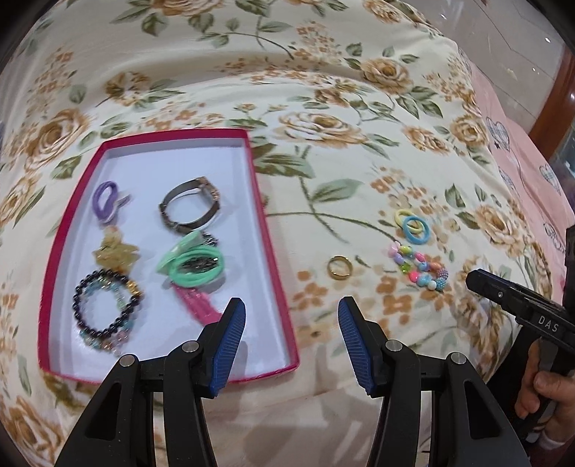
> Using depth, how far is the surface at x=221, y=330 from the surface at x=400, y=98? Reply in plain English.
Between the surface at x=221, y=330 and the surface at x=400, y=98, the distance is 73.6 cm.
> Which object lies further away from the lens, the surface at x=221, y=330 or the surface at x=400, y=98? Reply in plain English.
Of the surface at x=221, y=330 and the surface at x=400, y=98, the more remote from the camera is the surface at x=400, y=98.
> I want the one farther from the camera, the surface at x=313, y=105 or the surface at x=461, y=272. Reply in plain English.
In this photo, of the surface at x=313, y=105 and the surface at x=461, y=272, the more distant one is the surface at x=313, y=105.
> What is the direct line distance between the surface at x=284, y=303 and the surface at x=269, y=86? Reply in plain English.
The estimated distance from the surface at x=269, y=86 to the surface at x=284, y=303 is 43.8 cm.
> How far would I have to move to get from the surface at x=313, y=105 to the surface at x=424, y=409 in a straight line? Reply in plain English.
The real-world distance between the surface at x=313, y=105 and the surface at x=424, y=409 is approximately 49.0 cm.
